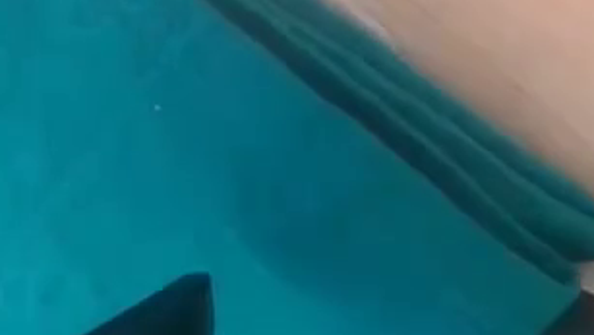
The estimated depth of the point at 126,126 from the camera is 11 centimetres.
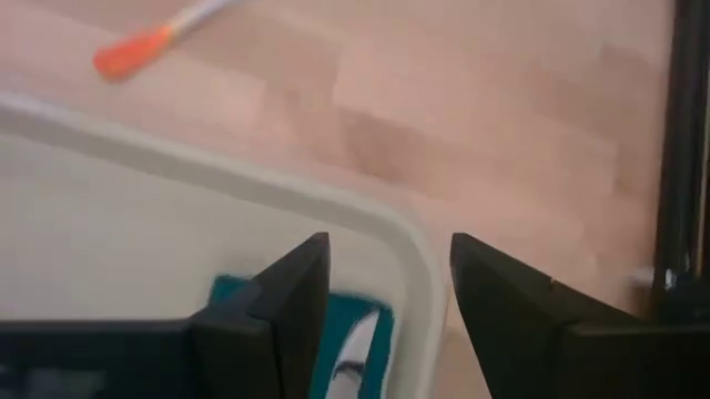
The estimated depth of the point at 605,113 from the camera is 33 centimetres.
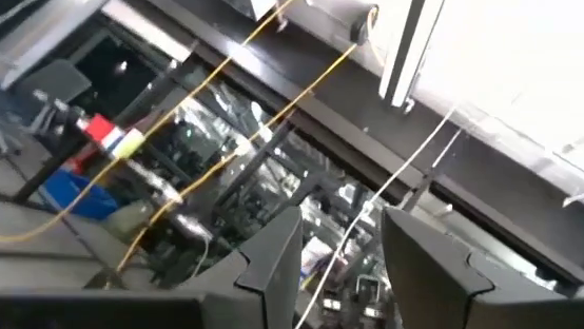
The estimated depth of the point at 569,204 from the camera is 269 centimetres.
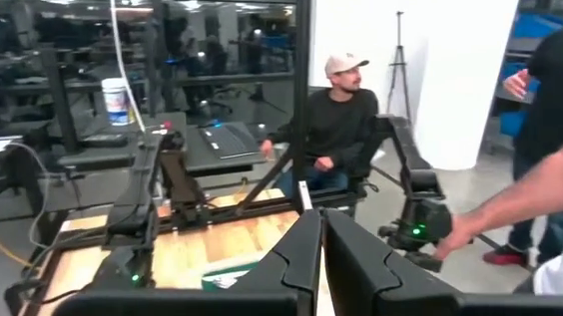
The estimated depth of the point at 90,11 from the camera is 327 centimetres.
